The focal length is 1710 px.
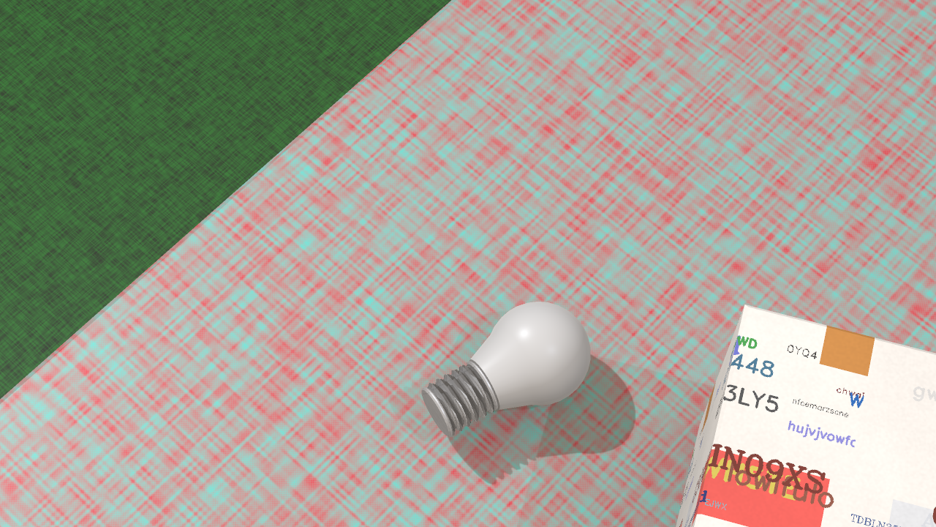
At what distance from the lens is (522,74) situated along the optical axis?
47.1 cm

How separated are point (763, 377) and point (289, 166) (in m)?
0.158

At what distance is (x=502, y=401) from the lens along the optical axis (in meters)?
0.411

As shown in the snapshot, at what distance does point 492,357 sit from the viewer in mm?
410

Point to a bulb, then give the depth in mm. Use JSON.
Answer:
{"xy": [514, 367], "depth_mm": 408}

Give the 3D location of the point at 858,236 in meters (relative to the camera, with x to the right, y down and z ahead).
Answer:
(0.103, -0.007, 0.450)

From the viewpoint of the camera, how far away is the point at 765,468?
0.345 meters

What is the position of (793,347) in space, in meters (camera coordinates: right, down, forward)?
(0.068, 0.017, 0.357)

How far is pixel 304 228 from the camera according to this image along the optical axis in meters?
0.448

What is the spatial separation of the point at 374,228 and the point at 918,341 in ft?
0.469

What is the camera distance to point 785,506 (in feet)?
1.119

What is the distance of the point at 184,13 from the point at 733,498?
1.178 meters

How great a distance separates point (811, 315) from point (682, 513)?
7.2cm

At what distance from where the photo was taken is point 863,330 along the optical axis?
438 millimetres

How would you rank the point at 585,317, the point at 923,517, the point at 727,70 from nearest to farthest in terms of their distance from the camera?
the point at 923,517 < the point at 585,317 < the point at 727,70

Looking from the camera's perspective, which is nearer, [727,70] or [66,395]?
[66,395]

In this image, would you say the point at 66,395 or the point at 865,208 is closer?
the point at 66,395

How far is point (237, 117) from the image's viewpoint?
1.408 metres
